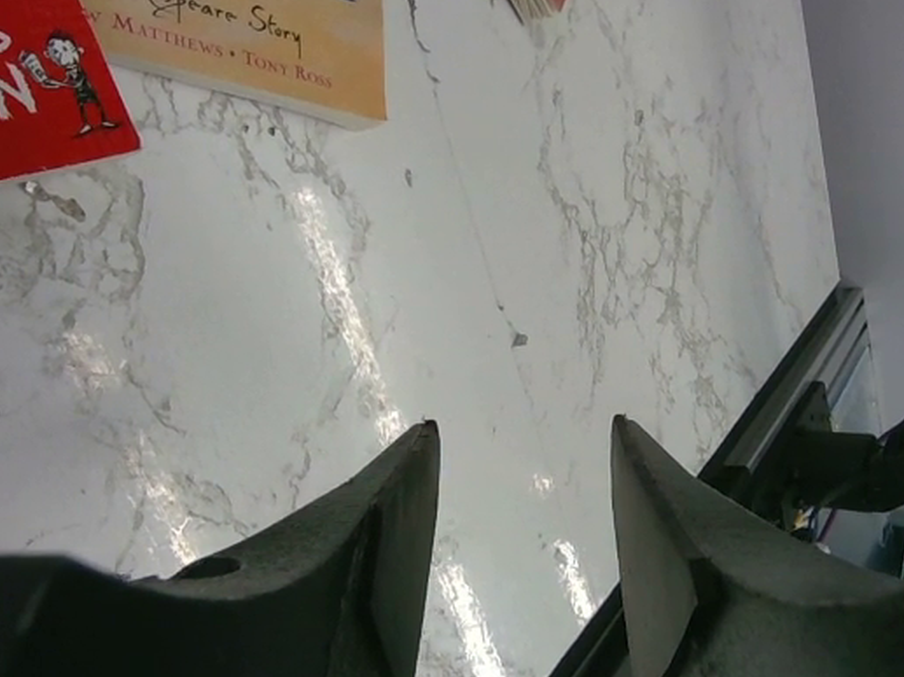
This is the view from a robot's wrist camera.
Would the colourful orange book at (263,14) need to be moved right to sit directly in line with the unmoving gripper?
[1] No
[2] Yes
2
Are the robot's fingers to the left of the red Treehouse book at (41,98)?
[1] No
[2] Yes
1
